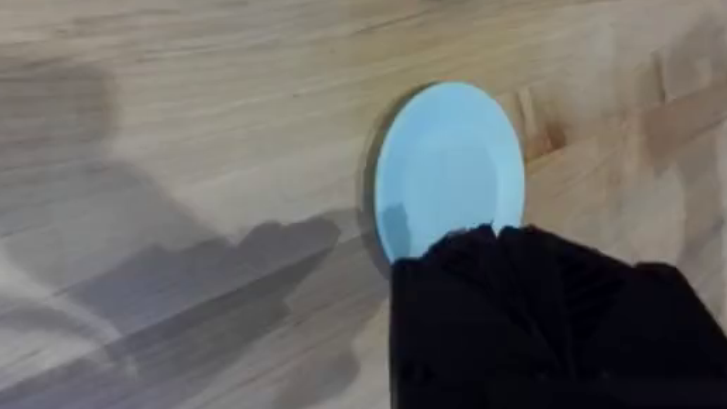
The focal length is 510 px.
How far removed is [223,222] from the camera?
0.674 ft

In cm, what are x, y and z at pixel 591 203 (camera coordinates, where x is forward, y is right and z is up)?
(37.6, 16.9, 0.1)

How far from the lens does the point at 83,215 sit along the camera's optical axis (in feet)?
0.577

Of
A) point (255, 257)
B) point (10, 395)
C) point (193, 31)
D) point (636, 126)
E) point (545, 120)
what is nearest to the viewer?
point (10, 395)

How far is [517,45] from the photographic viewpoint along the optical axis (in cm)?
31.2

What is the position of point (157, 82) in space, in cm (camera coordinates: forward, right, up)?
(18.7, -7.4, 4.4)

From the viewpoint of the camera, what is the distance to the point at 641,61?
0.411 metres

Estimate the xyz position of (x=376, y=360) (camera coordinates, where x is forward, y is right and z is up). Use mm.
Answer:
(258, 7, -78)

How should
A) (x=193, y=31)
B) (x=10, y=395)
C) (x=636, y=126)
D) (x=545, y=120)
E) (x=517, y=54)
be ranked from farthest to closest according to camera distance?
(x=636, y=126)
(x=545, y=120)
(x=517, y=54)
(x=193, y=31)
(x=10, y=395)

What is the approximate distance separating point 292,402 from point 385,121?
137mm

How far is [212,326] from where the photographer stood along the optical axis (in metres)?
0.205

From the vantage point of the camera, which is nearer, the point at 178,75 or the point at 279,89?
the point at 178,75

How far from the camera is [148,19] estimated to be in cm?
18.4

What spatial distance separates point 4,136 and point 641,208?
1.429 ft

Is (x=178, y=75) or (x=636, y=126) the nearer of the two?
(x=178, y=75)

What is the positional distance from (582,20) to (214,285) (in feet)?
1.003

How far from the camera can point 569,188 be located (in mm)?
357

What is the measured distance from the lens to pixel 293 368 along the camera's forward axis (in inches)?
9.02

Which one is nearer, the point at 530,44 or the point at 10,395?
the point at 10,395

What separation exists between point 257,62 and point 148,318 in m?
0.107

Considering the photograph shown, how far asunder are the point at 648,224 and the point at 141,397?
41.4cm

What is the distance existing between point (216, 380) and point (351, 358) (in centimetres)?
6.7

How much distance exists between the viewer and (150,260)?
0.621 ft
